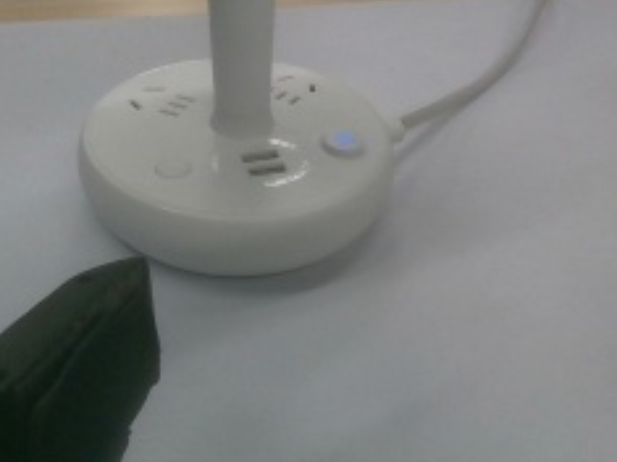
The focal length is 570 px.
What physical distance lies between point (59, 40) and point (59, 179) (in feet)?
0.418

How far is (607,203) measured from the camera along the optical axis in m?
0.247

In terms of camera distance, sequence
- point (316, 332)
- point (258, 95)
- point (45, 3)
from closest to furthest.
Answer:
point (316, 332) → point (258, 95) → point (45, 3)

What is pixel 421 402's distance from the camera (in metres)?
0.164

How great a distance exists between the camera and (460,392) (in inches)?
6.61

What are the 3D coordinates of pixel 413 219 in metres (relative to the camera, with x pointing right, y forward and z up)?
(0.043, 0.229, 0.005)

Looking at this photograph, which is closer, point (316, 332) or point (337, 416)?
point (337, 416)

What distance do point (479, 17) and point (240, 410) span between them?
0.346 meters

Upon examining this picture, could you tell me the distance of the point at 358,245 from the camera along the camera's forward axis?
8.41 inches

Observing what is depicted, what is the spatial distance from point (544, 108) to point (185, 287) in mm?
226

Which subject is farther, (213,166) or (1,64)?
(1,64)

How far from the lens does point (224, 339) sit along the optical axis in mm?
176

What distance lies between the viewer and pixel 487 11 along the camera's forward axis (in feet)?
1.341

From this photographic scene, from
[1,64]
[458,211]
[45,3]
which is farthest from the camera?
[45,3]

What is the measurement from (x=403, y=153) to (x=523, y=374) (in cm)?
12.3

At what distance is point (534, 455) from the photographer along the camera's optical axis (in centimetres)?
15.4

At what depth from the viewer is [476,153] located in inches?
10.59

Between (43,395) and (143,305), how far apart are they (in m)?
0.023

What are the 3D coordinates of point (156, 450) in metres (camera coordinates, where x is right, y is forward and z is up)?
(-0.039, 0.148, -0.057)

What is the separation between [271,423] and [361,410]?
2.6 cm

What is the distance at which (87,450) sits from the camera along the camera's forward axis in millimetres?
71

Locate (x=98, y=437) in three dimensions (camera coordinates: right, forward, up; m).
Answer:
(-0.027, 0.073, -0.026)

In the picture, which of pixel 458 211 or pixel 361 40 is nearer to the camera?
pixel 458 211
